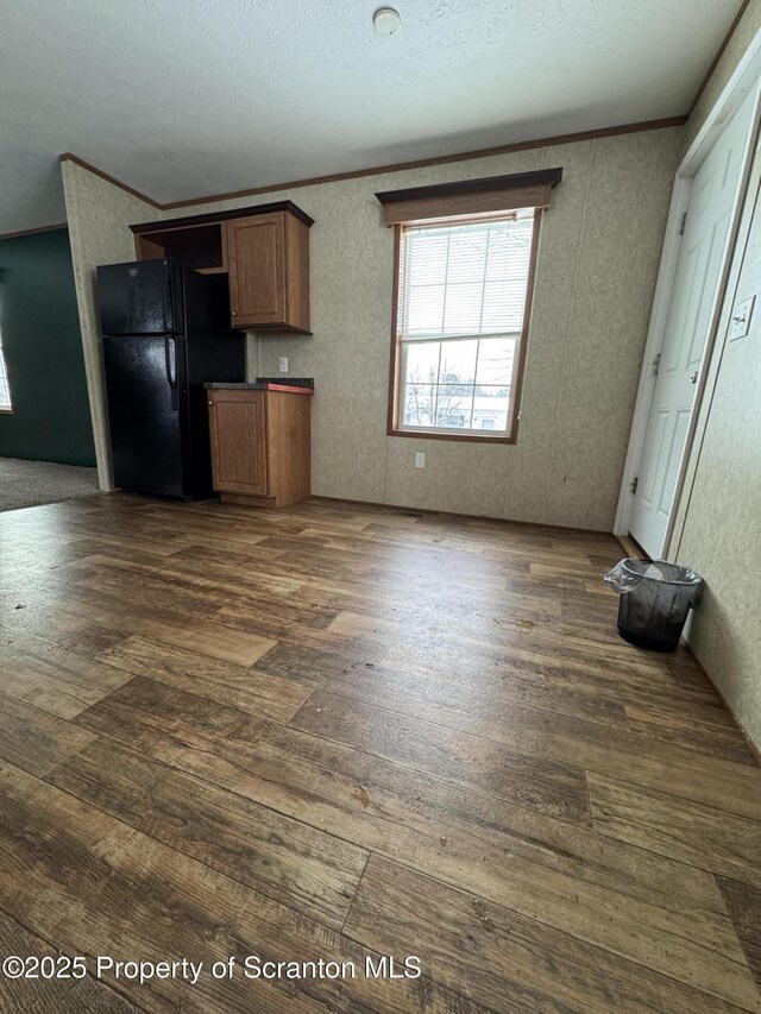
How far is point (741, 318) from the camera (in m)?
1.335
